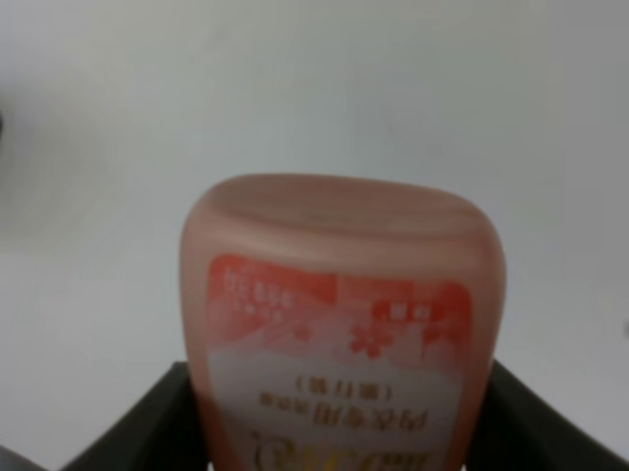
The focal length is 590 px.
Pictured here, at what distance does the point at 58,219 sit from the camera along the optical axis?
29.9 cm

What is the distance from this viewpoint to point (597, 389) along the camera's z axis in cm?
11.1

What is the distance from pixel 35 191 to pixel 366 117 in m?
0.168

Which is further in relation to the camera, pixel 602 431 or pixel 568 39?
pixel 568 39

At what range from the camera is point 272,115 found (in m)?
0.276

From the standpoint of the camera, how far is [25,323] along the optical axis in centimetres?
31.4

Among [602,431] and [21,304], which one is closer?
[602,431]

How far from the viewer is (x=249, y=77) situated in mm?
274

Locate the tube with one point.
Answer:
[344, 314]

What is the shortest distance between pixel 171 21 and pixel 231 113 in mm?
49

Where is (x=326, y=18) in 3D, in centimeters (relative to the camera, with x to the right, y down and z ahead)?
(0.6, -9.8, 26.4)

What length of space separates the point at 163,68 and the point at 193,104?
0.069ft

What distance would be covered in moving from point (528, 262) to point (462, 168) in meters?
0.053

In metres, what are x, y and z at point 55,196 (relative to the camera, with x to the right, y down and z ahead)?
(-0.128, -0.021, 0.297)

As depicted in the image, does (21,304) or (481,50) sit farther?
(21,304)

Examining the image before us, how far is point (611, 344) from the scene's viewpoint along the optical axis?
0.907ft

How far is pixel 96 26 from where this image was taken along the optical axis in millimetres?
278

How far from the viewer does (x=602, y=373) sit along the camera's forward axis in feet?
0.355
